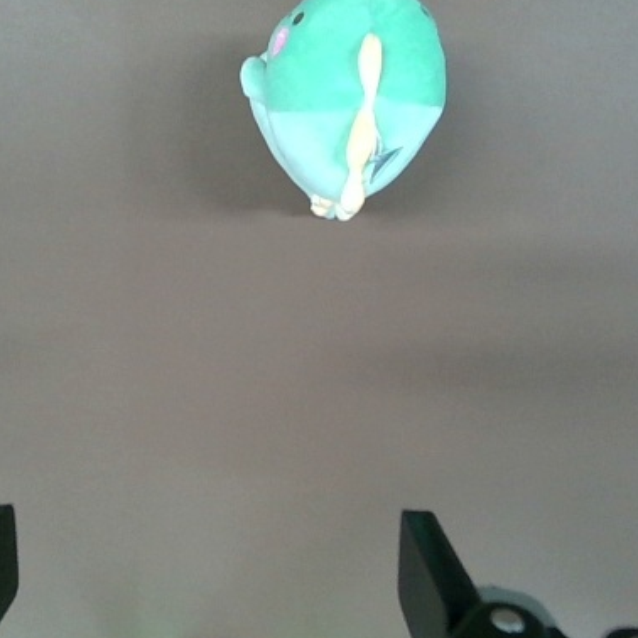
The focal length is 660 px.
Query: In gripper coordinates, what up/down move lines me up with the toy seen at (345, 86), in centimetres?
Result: Up by 14.3 cm
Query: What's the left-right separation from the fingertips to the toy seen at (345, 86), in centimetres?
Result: Right by 5.8 cm
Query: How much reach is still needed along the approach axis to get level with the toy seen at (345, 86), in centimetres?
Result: 19.3 cm
